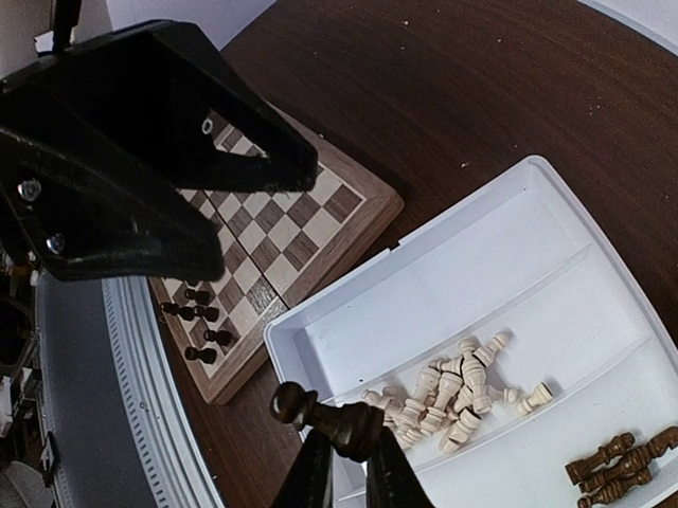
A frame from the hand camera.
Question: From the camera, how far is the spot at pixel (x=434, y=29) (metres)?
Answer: about 0.391 m

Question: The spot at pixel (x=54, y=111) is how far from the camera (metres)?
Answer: about 0.066 m

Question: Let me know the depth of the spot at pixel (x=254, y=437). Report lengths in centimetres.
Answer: about 32.4 cm

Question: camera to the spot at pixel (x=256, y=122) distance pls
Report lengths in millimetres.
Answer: about 96 mm

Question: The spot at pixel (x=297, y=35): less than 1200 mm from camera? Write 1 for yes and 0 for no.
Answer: 1

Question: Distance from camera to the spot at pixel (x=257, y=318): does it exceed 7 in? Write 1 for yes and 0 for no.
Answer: 1

